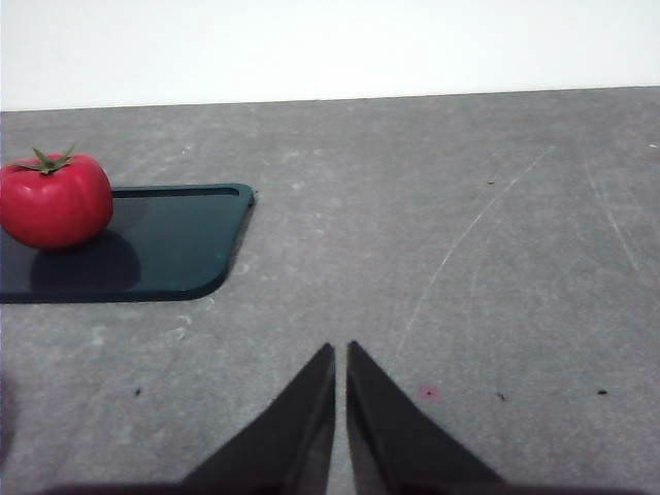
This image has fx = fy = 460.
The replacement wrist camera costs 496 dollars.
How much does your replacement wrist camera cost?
The replacement wrist camera costs 496 dollars.
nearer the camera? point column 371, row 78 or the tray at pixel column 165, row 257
tray at pixel column 165, row 257
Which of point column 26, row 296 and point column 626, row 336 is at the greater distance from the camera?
point column 26, row 296
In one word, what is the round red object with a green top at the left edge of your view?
Tomato
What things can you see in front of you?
I can see a red tomato on a dark tray, and the dark fingers of my gripper.
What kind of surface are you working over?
A scuffed gray tabletop
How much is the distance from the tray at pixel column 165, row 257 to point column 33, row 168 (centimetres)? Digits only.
12
